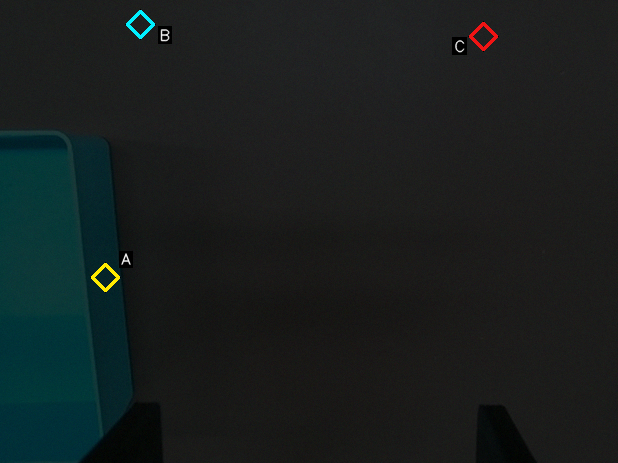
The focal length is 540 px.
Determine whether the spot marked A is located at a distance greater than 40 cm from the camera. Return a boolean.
true
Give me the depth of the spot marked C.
52.4 cm
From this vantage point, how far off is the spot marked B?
53.9 cm
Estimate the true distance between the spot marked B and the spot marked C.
34.5 cm
